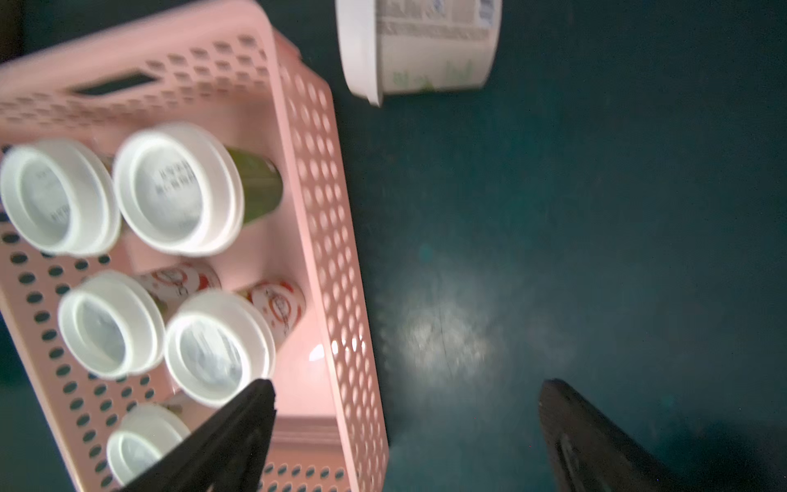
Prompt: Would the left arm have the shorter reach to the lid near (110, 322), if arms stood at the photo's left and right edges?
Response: Yes

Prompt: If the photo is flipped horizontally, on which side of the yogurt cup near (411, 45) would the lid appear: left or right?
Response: Right

